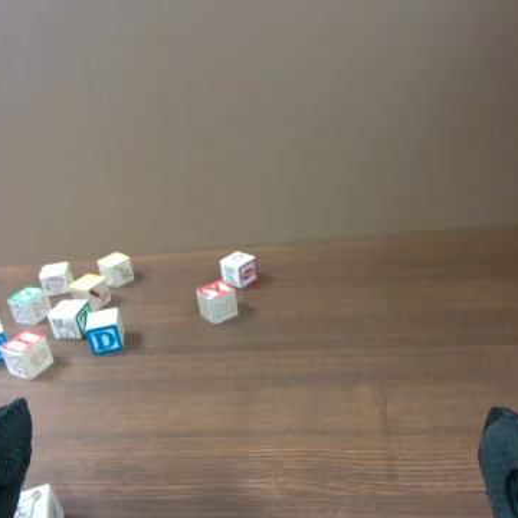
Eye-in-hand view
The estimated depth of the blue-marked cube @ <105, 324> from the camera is 437 millimeters.
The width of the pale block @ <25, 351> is 40 millimeters.
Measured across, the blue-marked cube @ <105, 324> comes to 34 millimeters.
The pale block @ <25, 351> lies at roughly 414 millimeters from the camera.
